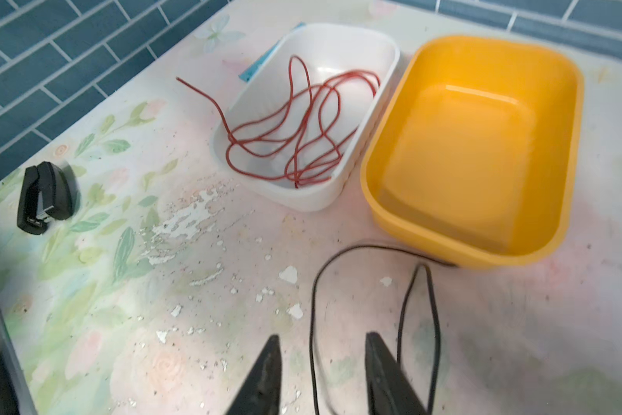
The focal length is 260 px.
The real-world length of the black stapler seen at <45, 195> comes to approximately 96 millimetres.
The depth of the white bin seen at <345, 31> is 358 millimetres.
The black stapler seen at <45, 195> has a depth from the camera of 353 millimetres.
